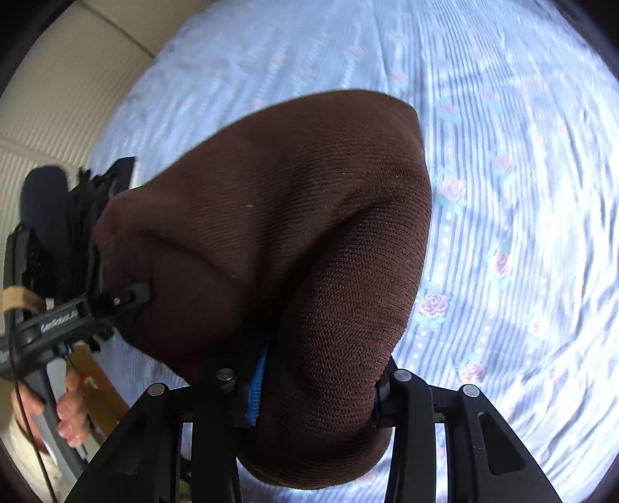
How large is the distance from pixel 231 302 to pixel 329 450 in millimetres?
77

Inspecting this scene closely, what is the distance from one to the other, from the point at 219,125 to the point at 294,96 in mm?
93

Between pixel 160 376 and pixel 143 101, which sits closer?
pixel 160 376

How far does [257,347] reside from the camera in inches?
3.56

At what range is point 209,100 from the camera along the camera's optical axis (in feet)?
0.790

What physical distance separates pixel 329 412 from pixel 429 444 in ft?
0.114

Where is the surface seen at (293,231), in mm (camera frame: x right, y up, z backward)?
(-8, 13, -90)

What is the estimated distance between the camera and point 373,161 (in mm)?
84

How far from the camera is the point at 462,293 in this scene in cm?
14.9

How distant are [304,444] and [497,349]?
0.515 ft

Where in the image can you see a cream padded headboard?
(58, 128)

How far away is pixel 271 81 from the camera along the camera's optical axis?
0.695 ft

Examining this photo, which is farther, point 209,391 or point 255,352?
point 255,352

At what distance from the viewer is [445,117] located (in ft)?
0.507

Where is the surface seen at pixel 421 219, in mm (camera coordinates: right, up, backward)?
(42, 18, -85)

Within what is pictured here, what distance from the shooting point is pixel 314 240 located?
0.091 metres

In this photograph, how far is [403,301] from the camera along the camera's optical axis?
0.081 metres

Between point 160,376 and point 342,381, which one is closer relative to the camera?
point 342,381
